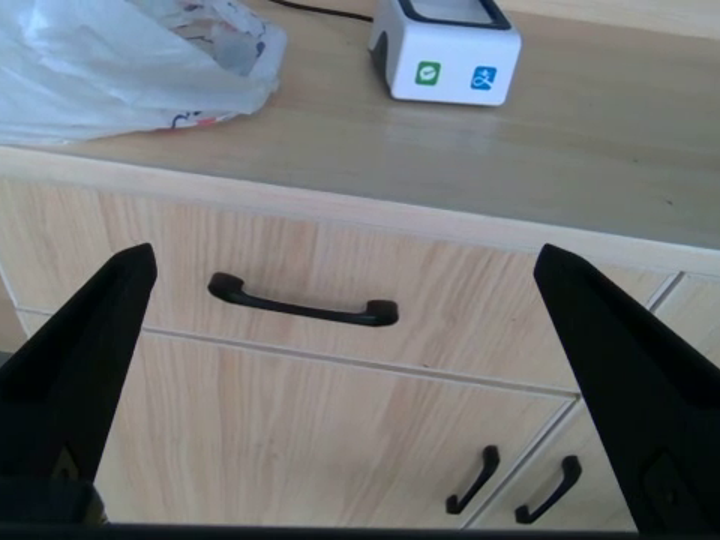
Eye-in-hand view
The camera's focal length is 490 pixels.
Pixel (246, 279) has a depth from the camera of 29.7cm.
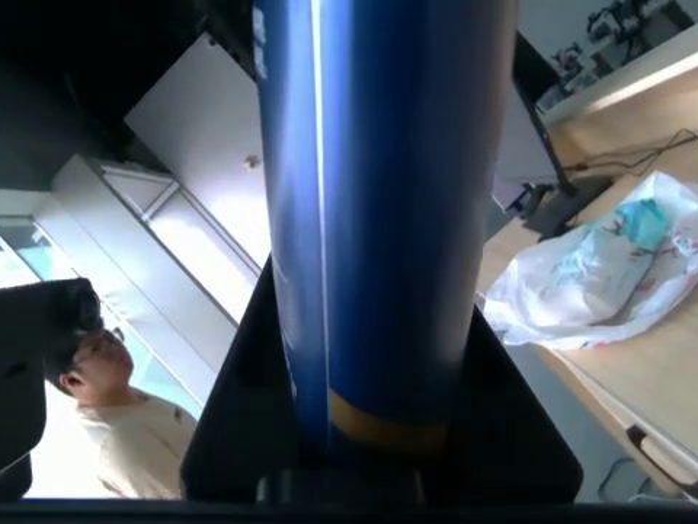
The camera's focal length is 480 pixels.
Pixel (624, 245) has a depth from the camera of 69.9cm.
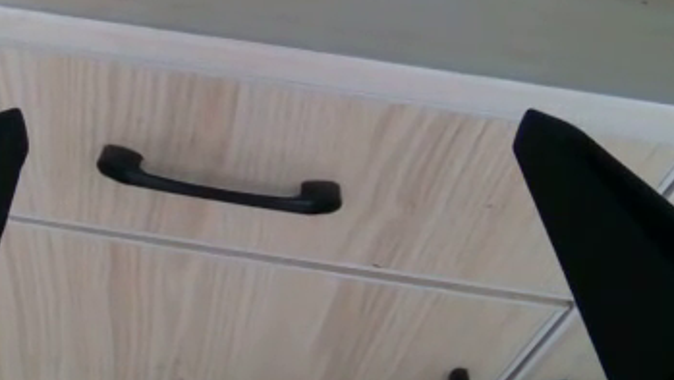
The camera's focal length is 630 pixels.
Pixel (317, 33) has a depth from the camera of 29.5cm.
